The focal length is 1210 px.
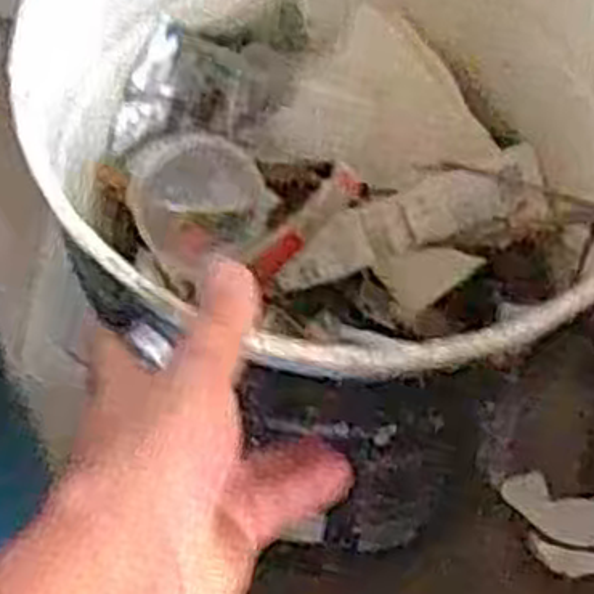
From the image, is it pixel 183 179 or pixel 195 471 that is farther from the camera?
pixel 183 179

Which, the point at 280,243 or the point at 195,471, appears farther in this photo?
the point at 280,243

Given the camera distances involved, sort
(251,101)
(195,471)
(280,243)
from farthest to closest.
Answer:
(251,101) > (280,243) > (195,471)

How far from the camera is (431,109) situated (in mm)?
681

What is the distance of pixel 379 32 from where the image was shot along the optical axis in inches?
27.80

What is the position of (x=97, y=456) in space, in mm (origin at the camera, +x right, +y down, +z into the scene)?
(-62, 49, 377)

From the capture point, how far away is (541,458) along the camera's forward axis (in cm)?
76.7

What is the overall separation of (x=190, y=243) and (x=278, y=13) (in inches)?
5.61

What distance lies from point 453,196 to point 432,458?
0.181 metres

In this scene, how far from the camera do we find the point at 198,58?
0.680 meters

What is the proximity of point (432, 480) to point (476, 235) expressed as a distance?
0.552 ft

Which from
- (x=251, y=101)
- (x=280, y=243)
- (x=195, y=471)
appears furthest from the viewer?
(x=251, y=101)

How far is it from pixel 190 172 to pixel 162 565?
419 millimetres

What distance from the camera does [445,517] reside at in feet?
2.461

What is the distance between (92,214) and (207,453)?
31.8 centimetres

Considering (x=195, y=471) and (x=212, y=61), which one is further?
(x=212, y=61)

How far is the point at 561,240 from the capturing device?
2.258ft

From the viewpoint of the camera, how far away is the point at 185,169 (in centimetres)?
74.5

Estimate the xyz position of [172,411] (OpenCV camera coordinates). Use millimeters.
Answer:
(-39, 36, 385)

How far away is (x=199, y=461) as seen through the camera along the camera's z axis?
0.381 m

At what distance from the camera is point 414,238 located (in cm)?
67.4

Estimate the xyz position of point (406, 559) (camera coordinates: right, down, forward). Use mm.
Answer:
(67, 161, 738)

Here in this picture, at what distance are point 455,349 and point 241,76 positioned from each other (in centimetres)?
29.5
